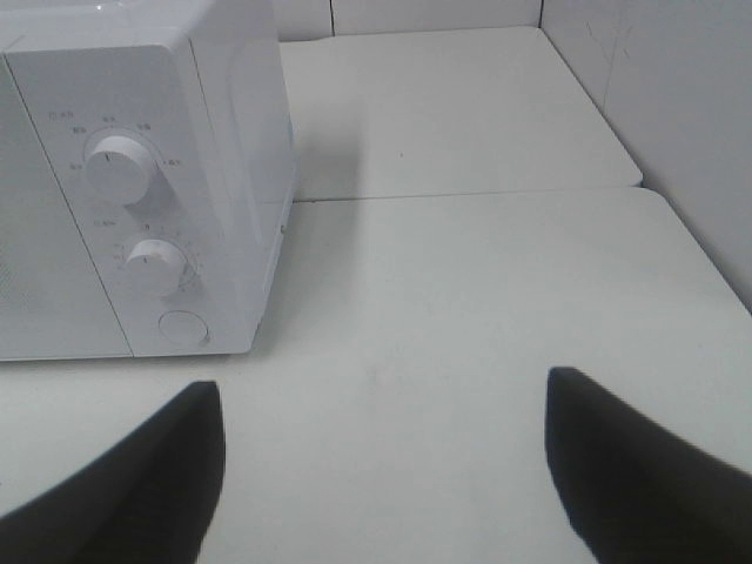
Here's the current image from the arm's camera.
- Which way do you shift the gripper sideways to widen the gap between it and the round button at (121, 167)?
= right
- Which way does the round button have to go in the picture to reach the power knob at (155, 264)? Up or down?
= down
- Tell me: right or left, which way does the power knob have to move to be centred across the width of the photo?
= right
